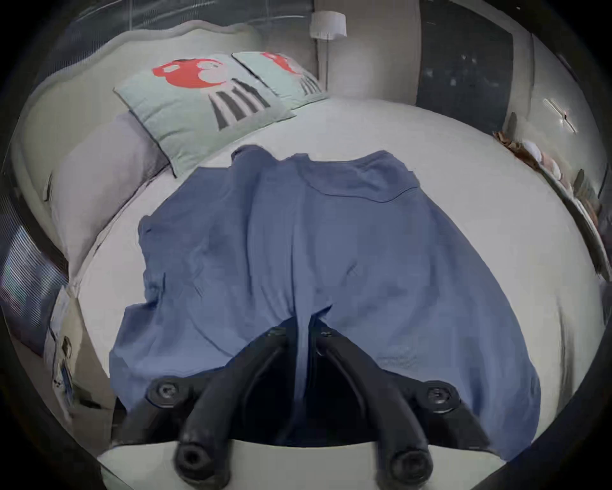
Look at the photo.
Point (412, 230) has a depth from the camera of 0.16 meters.
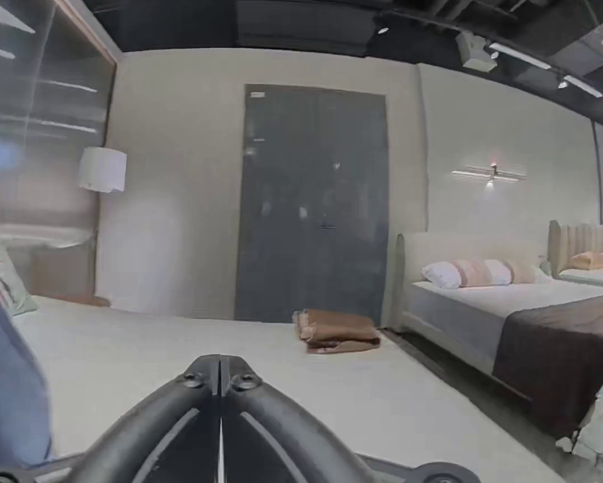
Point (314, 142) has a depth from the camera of 2.96 meters.
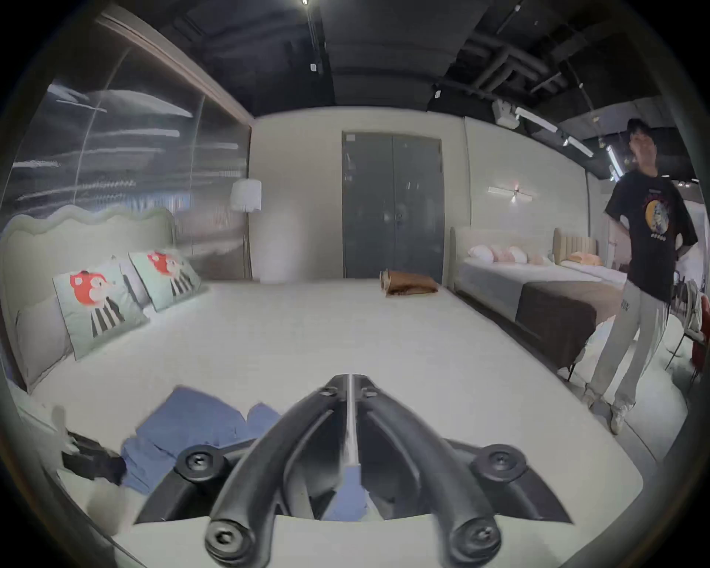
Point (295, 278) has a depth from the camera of 2.94 meters.
